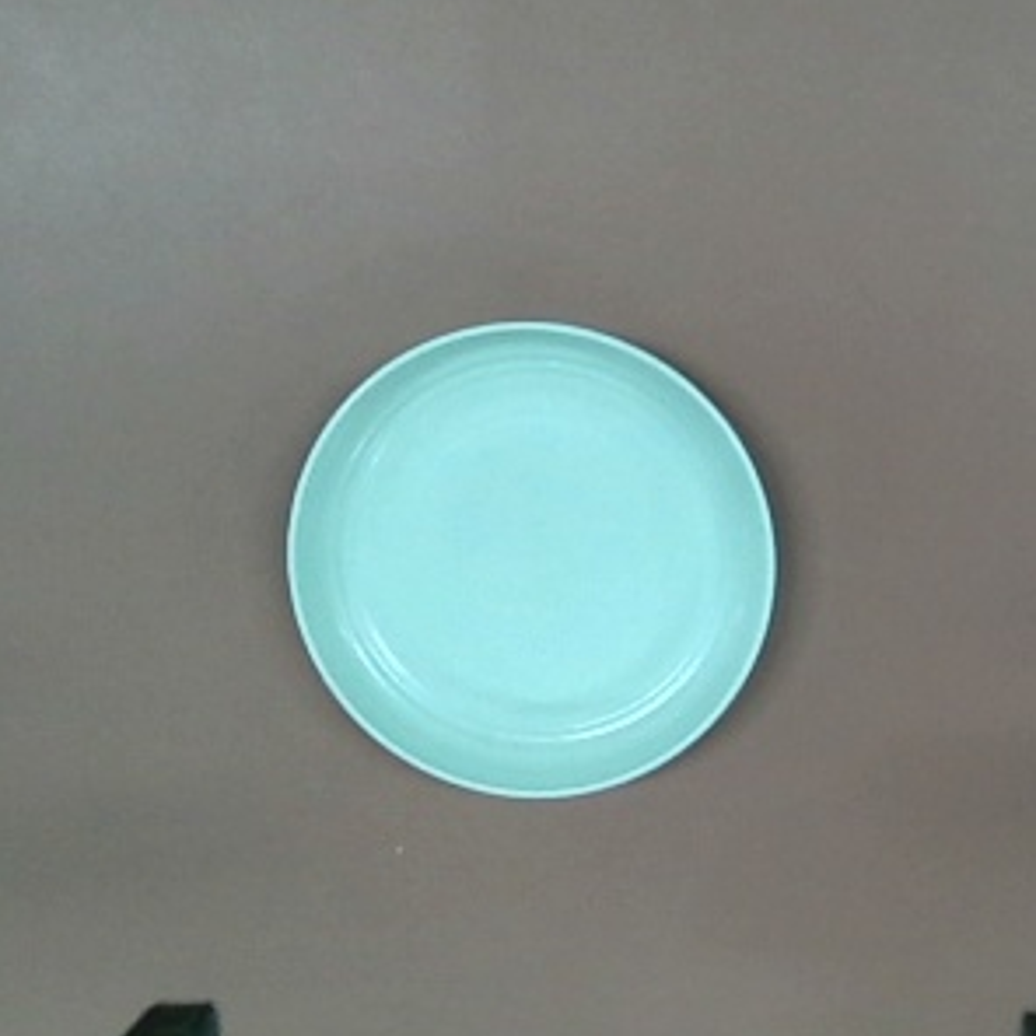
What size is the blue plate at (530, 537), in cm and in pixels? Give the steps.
Physical size ≈ 19.9 cm
Edges: (359, 389), (701, 730)
Apparent size = sqrt((701 - 359)^2 + (730 - 389)^2) = 483 px
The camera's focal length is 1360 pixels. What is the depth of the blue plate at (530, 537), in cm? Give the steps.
Distance = focal length * physical size / apparent size = 1360 * 19.9 / 483 = 56.0 cm
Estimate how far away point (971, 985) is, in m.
0.616
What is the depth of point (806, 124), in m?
0.541
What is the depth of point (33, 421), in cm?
57.1
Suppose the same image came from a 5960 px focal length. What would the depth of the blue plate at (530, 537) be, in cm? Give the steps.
Distance = focal length * physical size / apparent size = 5960 * 19.9 / 483 = 245.6 cm
